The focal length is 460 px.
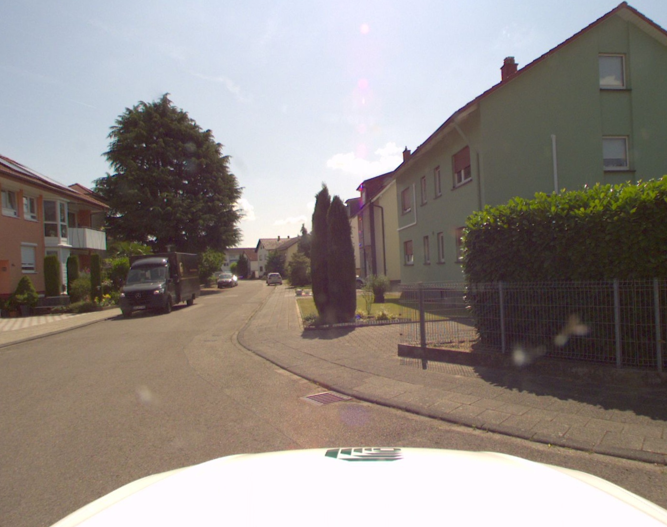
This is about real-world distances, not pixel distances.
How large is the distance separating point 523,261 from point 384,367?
2650 millimetres

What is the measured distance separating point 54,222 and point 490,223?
2806cm

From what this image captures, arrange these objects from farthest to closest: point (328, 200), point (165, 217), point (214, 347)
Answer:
point (165, 217)
point (328, 200)
point (214, 347)

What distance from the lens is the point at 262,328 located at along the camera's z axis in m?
13.4

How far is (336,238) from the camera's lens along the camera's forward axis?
41.2 ft

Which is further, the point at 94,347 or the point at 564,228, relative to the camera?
the point at 94,347

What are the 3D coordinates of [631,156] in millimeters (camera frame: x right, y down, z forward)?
(10157, -3573, 15319)

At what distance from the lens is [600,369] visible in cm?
554

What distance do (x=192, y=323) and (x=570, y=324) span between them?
13.2 meters

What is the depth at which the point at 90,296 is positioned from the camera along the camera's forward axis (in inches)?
1101

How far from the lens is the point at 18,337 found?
15412 mm

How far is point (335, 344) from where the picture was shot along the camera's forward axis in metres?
9.69

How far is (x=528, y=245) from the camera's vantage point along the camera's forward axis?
6559 mm

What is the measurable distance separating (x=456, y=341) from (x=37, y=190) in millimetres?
25721

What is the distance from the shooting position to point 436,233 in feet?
64.8

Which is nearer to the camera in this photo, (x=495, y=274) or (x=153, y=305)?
(x=495, y=274)

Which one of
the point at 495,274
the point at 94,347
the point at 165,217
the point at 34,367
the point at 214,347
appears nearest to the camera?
the point at 495,274

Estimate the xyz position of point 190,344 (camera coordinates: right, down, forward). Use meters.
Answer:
(-3.45, 1.95, 11.51)

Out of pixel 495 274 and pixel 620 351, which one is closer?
pixel 620 351

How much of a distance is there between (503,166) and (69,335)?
15.1 m

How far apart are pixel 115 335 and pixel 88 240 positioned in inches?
781

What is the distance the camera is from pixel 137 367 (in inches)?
335

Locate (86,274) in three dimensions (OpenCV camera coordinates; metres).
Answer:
(-14.35, 0.64, 27.98)
